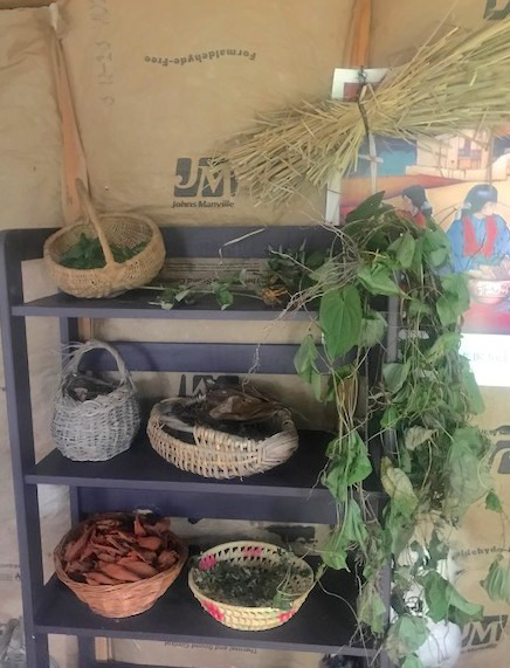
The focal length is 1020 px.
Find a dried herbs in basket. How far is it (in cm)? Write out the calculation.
Location: (250, 584)
Edge pixels: (195, 583), (304, 577)
Span in the image = sqrt((304 - 195)**2 + (583 - 577)**2) = 109 px
Physical span ~ 22.2 cm
Depth = focal length * physical span / span in the image = 1020 * 22.2 / 109 = 207.7 cm
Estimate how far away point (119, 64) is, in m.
2.081
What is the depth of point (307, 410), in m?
2.169
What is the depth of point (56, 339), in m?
2.240
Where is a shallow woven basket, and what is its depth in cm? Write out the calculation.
Location: (220, 446)
Edge pixels: (149, 439), (291, 453)
Span in the image = sqrt((291 - 149)**2 + (453 - 439)**2) = 143 px
Physical span ~ 27.2 cm
Depth = focal length * physical span / span in the image = 1020 * 27.2 / 143 = 194.0 cm
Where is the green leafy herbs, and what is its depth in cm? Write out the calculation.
Location: (404, 418)
Edge pixels: (379, 193), (418, 663)
Span in the image = sqrt((418 - 379)**2 + (663 - 193)**2) = 472 px
Physical span ~ 85.2 cm
Depth = focal length * physical span / span in the image = 1020 * 85.2 / 472 = 184.1 cm
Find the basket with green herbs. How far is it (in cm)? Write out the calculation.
Location: (250, 584)
Edge pixels: (188, 580), (311, 587)
Span in the image = sqrt((311 - 188)**2 + (587 - 580)**2) = 123 px
Physical span ~ 25.0 cm
Depth = focal length * physical span / span in the image = 1020 * 25.0 / 123 = 207.3 cm
